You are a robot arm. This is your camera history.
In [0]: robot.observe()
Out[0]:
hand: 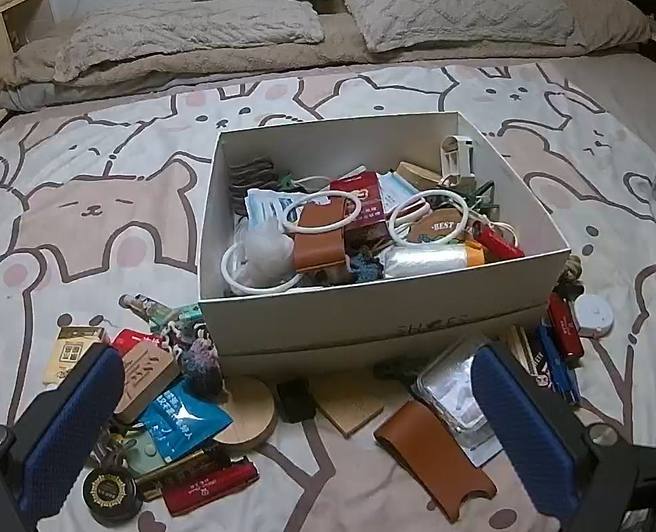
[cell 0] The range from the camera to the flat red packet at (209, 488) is 28.8 centimetres.
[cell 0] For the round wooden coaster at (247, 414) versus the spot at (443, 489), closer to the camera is the spot at (443, 489).
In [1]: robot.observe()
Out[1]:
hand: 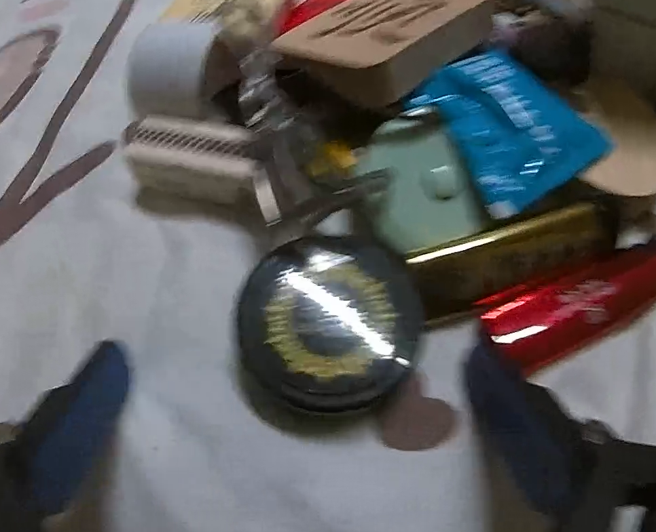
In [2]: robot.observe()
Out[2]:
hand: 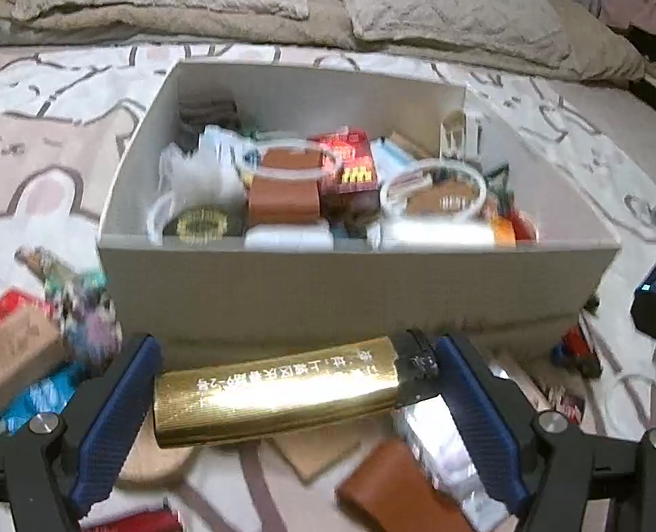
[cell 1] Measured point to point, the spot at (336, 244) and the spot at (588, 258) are 8.2 centimetres apart.
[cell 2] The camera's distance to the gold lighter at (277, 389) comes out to 10.5 centimetres.
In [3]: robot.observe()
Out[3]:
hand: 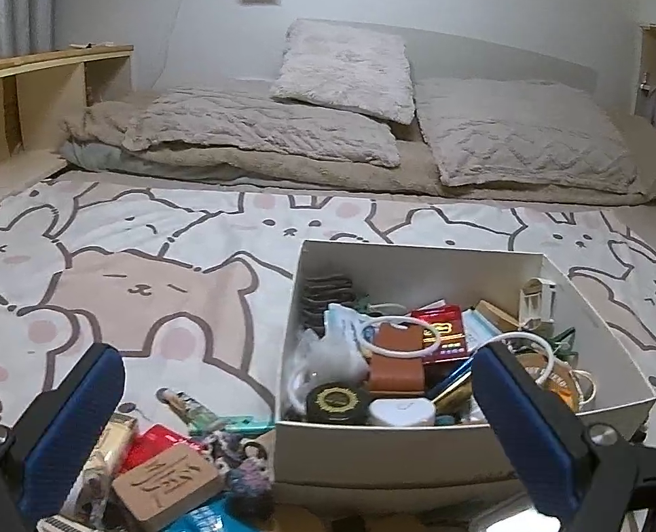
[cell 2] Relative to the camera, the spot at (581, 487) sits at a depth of 5.6 centimetres.
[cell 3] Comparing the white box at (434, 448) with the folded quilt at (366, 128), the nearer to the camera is the white box.
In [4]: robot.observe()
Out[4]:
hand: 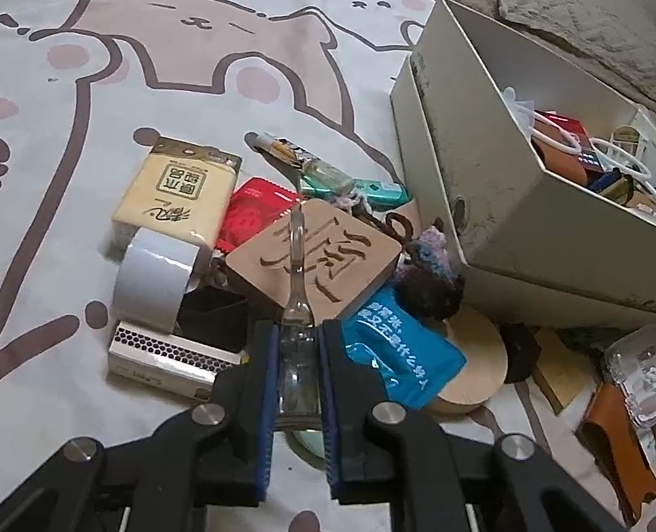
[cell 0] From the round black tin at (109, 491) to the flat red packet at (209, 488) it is 8.4 centimetres.
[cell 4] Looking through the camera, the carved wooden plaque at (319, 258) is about 20.6 centimetres away.
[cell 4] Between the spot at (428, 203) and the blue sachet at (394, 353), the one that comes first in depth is the blue sachet at (394, 353).
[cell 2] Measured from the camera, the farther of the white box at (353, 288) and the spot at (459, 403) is the white box at (353, 288).
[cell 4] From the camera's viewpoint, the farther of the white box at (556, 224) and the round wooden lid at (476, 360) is the round wooden lid.
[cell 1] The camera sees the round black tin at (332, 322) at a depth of 9.9 centimetres.
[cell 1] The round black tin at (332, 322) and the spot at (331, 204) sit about 3.2 centimetres from each other.
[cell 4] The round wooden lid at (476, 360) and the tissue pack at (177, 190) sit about 18.7 centimetres from each other.
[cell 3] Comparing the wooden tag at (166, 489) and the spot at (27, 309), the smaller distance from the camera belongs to the wooden tag at (166, 489).
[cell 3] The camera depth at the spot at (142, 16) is 111.9 centimetres.
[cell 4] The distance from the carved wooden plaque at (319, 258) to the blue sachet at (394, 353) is 5.9 centimetres.
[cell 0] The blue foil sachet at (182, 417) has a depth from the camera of 31.5 centimetres.
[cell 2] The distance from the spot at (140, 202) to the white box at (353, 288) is 13.9 centimetres.
